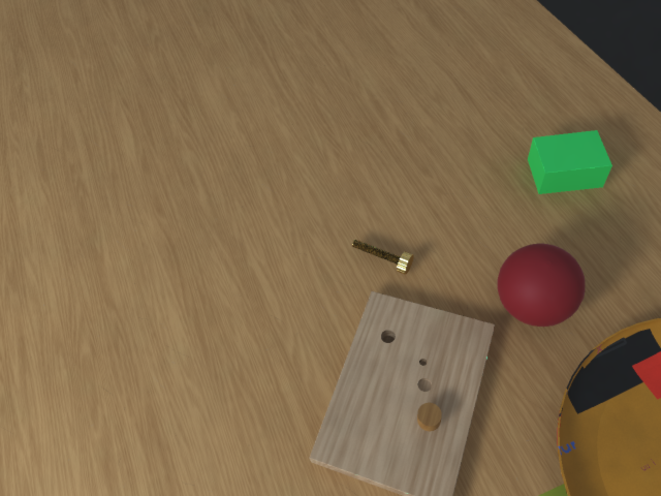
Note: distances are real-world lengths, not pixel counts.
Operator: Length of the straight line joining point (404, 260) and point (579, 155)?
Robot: 0.19m
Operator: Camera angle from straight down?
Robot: 34 deg
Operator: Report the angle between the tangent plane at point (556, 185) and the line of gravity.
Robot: 0 deg
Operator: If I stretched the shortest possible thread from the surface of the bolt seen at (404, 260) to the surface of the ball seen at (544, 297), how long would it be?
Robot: 0.08m
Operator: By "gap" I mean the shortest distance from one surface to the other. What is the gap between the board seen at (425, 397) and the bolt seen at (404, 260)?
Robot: 0.03m
